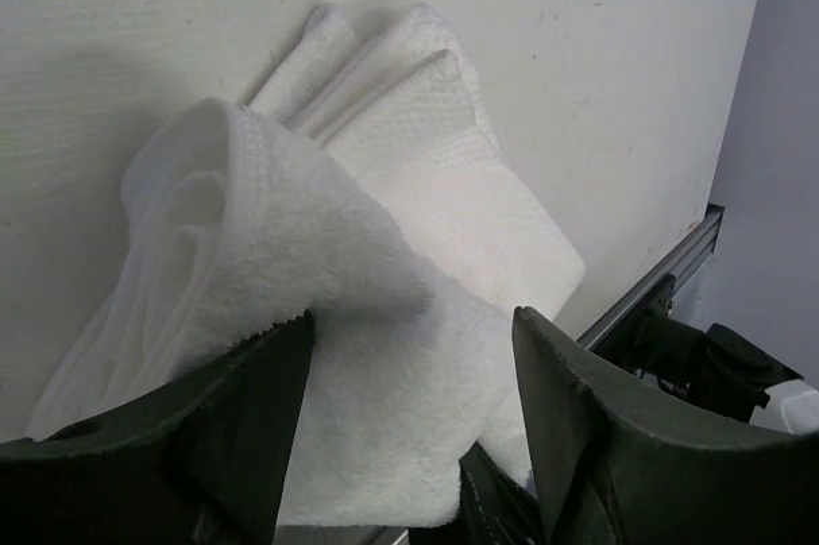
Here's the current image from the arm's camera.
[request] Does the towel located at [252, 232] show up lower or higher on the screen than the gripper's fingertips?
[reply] higher
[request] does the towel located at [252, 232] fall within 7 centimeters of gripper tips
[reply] yes
